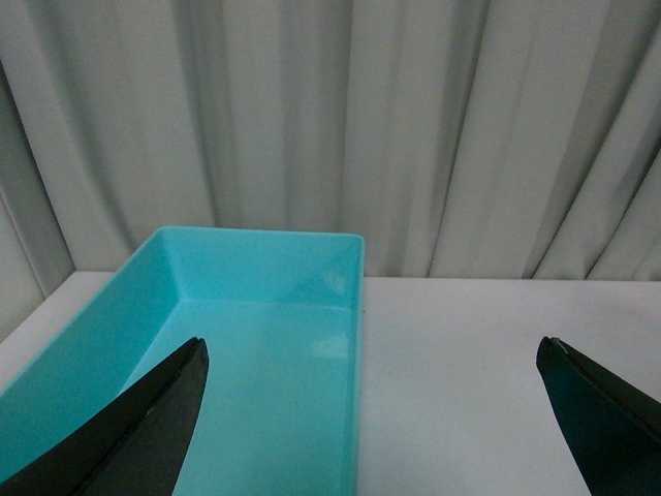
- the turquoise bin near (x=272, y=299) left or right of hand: left
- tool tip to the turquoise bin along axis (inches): 13
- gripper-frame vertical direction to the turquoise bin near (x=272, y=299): down
